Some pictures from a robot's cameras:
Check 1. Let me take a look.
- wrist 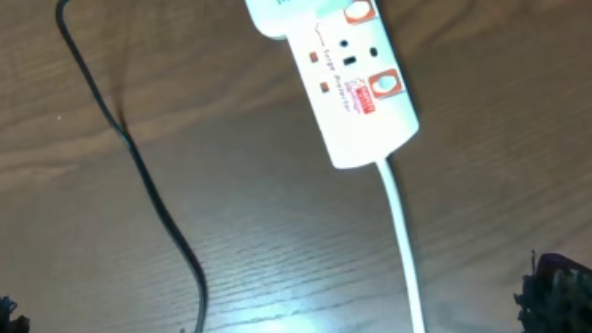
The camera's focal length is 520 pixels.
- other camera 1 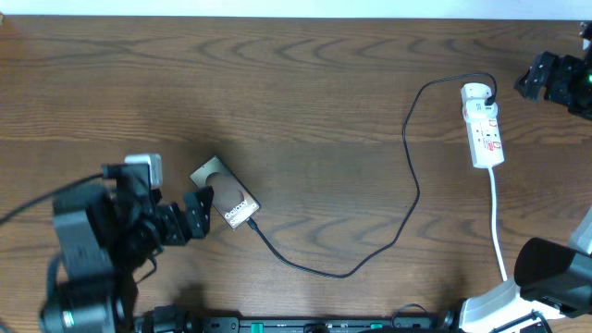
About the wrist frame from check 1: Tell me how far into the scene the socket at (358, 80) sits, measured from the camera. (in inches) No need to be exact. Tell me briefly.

It's roughly 14 in from the lens.

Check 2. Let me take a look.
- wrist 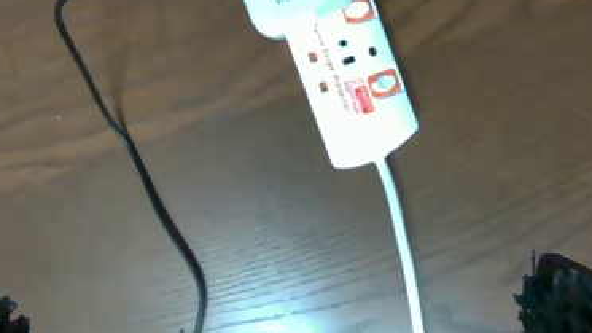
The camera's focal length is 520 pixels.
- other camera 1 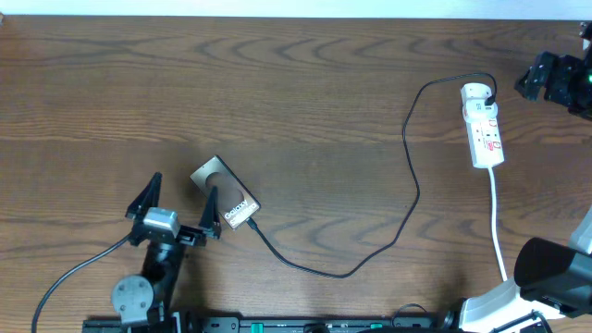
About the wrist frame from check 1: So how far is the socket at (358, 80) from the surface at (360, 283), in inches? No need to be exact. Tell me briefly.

I'd say 6 in.

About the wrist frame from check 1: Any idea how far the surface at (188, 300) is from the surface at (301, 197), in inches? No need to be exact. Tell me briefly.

About 5 in.

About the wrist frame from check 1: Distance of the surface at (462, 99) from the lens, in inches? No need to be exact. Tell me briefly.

About 15 in from the camera.

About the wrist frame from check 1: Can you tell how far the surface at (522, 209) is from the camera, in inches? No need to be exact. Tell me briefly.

I'd estimate 15 in.

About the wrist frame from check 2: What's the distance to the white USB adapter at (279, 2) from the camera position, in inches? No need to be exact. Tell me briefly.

13 in or so.

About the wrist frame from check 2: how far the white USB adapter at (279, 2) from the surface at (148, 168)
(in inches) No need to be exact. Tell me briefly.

Just about 7 in.

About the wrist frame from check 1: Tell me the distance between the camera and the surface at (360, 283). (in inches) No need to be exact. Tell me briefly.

Roughly 16 in.

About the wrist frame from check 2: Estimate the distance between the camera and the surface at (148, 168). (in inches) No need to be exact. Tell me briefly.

It's about 16 in away.

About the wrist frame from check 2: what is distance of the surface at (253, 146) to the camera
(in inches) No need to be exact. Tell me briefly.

16 in from the camera.

